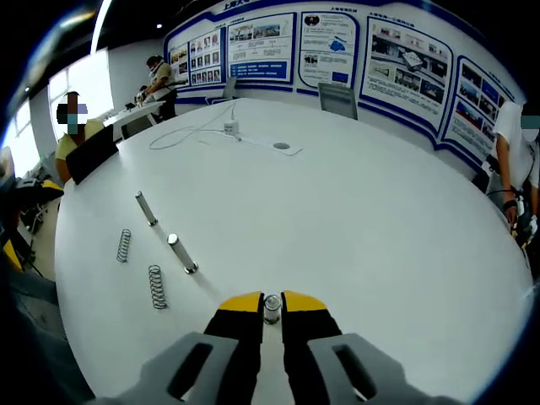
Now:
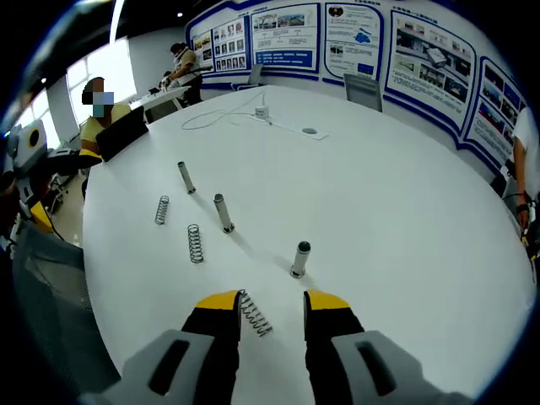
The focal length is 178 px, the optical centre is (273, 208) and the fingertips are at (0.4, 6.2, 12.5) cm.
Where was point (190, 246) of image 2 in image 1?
[152, 290]
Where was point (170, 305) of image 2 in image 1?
[138, 348]
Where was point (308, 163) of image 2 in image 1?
[279, 183]
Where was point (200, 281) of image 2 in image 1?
[164, 327]
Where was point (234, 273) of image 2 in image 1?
[200, 318]
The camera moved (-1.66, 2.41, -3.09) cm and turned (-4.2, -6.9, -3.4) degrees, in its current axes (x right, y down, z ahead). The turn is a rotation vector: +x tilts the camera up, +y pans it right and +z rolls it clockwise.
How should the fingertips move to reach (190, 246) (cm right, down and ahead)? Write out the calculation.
Match in image 1: (152, 290)
Lens distortion: too large to triangulate
Estimated depth ≈ 20.1 cm
Right of the camera ≈ -10.3 cm
Down from the camera ≈ 4.7 cm
Offset = (right, down, depth) - fingertips = (-10.3, 4.7, 20.1) - (0.4, 6.2, 12.5) = (-10.7, -1.5, 7.6) cm
Would closing now pinch that exact spot? no
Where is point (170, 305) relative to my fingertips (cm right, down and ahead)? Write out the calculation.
Match in image 1: (138, 348)
Lens distortion: too large to triangulate
Estimated depth ≈ 15.4 cm
Right of the camera ≈ -11.5 cm
Down from the camera ≈ 10.9 cm
Offset = (right, down, depth) - fingertips = (-11.5, 10.9, 15.4) - (0.4, 6.2, 12.5) = (-11.9, 4.7, 2.9) cm
Would closing now pinch that exact spot? no
